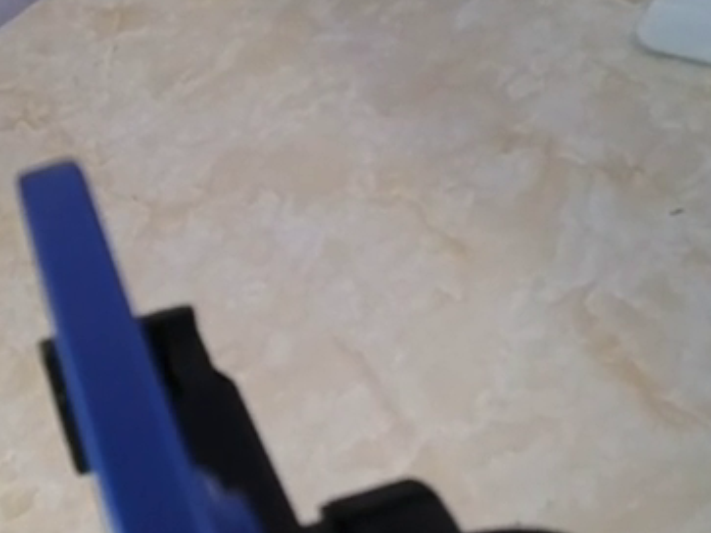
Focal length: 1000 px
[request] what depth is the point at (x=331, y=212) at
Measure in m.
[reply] 0.447 m
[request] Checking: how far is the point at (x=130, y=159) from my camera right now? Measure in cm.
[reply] 52.5 cm
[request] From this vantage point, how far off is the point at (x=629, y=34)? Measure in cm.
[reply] 44.6 cm
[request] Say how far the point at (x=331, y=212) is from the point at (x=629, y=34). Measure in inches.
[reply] 6.2 in
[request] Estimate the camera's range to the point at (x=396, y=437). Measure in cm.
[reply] 36.7 cm
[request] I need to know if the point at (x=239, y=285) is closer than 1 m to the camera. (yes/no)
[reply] Yes
